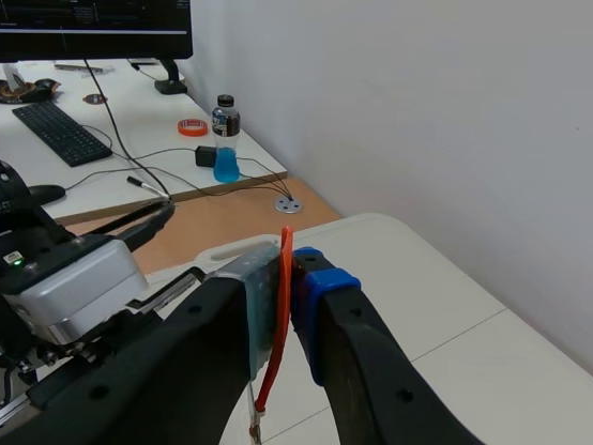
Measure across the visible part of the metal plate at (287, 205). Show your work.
Physical size ~ 7.5 cm
Edges: (274, 202), (302, 208)
Size in pixels = sqrt((302 - 274)**2 + (208 - 202)**2) = 29 px
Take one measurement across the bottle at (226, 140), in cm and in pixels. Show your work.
Physical size ~ 22.3 cm
Edges: (226, 95), (226, 182)
Size in pixels = 182 - 95 = 87 px
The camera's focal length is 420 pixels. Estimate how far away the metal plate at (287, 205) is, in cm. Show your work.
Distance = focal length * physical size / size in pixels = 420 * 7.5 / 29 = 108.6 cm
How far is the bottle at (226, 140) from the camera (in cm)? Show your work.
Distance = focal length * physical size / size in pixels = 420 * 22.3 / 87 = 107.7 cm
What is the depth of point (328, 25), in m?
0.902
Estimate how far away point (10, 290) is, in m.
0.159
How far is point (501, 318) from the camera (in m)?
0.576
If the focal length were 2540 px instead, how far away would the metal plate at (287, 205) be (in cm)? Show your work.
Distance = focal length * physical size / size in pixels = 2540 * 7.5 / 29 = 656.9 cm
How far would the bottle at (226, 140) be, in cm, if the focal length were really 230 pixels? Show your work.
Distance = focal length * physical size / size in pixels = 230 * 22.3 / 87 = 59.0 cm
